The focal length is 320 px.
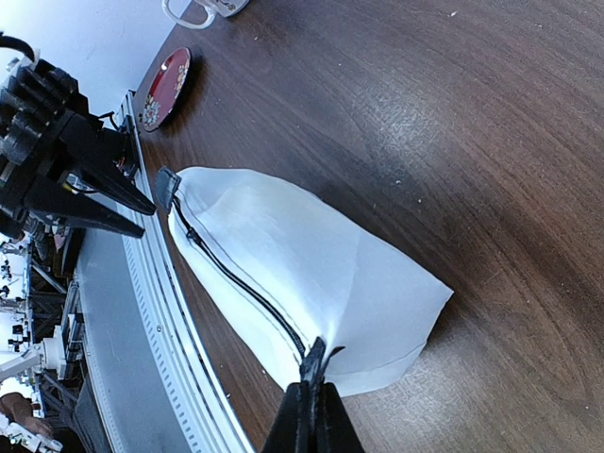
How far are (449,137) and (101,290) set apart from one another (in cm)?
71.2

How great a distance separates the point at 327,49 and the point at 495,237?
23.0cm

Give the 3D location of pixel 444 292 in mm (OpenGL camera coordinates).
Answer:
(76, -37, -163)

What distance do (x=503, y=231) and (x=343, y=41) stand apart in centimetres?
22.1

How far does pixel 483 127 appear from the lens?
0.185m

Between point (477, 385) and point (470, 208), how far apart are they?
114 mm

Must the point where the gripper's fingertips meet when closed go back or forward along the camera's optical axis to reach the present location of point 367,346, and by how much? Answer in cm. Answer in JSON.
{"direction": "forward", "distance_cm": 2.6}

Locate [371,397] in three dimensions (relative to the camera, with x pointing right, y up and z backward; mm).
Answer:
(47, -127, -208)

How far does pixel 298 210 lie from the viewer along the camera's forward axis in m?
0.159

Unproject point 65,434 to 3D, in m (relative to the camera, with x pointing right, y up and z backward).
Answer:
(-0.784, -0.683, -0.675)

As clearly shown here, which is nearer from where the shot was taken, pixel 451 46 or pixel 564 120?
pixel 564 120

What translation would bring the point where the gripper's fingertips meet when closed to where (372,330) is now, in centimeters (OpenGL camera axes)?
(2.4, 1.3, -2.8)

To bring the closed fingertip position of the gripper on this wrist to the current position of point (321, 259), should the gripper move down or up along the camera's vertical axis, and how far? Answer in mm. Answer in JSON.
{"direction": "up", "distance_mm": 40}

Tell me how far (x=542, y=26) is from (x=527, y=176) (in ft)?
0.392

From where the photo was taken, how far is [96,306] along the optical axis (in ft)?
2.027

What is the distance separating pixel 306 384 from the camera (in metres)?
0.085

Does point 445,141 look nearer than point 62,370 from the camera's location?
Yes

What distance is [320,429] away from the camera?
6.8cm

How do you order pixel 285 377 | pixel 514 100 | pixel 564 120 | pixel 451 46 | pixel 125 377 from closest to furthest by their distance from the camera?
pixel 285 377
pixel 564 120
pixel 514 100
pixel 451 46
pixel 125 377

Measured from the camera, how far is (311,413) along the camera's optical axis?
0.073 meters

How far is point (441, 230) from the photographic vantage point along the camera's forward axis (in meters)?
0.198

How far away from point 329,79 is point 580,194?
226 mm

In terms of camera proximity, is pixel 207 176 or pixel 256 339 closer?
pixel 256 339

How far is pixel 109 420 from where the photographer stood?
0.547 m

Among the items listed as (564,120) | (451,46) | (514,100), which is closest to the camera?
(564,120)

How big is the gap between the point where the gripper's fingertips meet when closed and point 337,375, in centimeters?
2.2

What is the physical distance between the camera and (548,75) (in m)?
0.156
